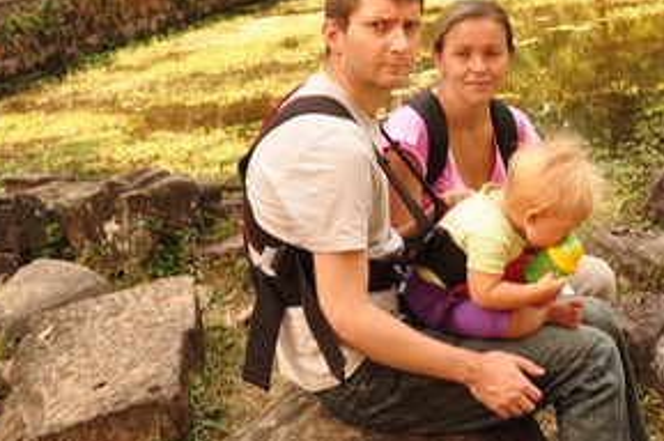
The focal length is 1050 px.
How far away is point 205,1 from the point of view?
16.5 m

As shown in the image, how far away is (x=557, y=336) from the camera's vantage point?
100 inches

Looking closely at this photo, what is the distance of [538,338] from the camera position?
2.56 meters

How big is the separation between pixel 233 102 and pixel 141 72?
2702 millimetres

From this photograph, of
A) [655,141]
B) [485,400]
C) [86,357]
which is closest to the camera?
[485,400]

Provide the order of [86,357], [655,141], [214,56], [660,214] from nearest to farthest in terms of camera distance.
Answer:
1. [86,357]
2. [660,214]
3. [655,141]
4. [214,56]

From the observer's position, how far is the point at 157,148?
27.1 ft

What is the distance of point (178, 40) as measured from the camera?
47.3ft

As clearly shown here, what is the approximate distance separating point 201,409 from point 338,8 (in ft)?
5.60

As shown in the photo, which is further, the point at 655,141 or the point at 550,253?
the point at 655,141

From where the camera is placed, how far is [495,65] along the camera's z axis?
304cm

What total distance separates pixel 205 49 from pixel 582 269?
413 inches

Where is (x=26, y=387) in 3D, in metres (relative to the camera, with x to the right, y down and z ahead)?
(-1.00, 0.54, 3.69)

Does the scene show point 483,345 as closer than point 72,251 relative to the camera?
Yes

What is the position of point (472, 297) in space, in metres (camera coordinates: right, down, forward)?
(0.35, 0.19, 2.57)

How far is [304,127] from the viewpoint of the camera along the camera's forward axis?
234cm

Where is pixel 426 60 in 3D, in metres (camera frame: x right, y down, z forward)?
(0.98, -1.66, 10.77)

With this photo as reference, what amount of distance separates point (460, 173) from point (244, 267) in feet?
6.64

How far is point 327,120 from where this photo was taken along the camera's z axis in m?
2.34

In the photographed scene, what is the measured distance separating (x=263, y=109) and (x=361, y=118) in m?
6.84

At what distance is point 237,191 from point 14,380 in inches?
116

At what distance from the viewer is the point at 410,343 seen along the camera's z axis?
7.89 ft

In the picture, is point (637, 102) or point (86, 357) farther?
point (637, 102)
